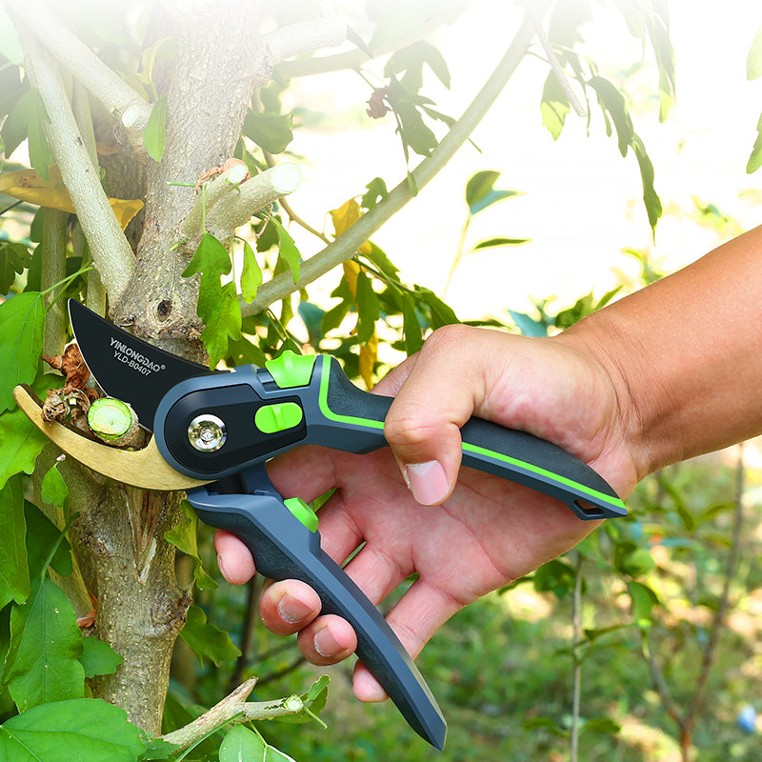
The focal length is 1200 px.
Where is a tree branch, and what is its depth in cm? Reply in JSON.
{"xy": [80, 174], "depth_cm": 40.8}
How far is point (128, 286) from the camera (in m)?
0.418
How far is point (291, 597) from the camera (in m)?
0.449
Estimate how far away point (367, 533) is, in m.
0.539
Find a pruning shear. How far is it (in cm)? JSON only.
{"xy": [276, 423], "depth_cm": 43.8}
